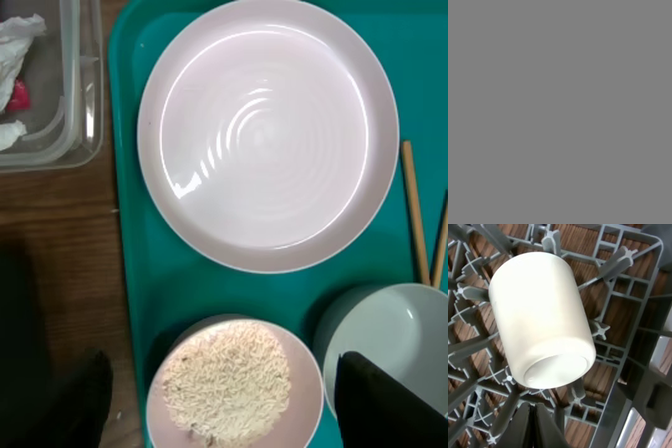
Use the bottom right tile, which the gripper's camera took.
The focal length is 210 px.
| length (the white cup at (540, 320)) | 10 centimeters. |
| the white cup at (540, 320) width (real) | 6 centimeters. |
